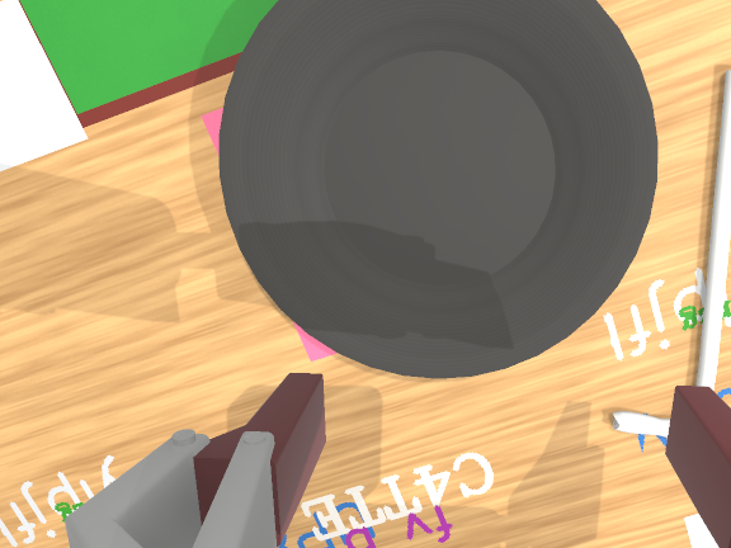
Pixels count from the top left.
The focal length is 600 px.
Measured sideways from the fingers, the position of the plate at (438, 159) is 0.019 metres left.
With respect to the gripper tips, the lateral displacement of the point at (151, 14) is 0.115 metres left.
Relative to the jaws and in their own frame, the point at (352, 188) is 0.050 metres left, 0.054 metres up and 0.066 metres forward.
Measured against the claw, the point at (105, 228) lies left.
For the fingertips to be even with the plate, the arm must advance 0.067 metres.
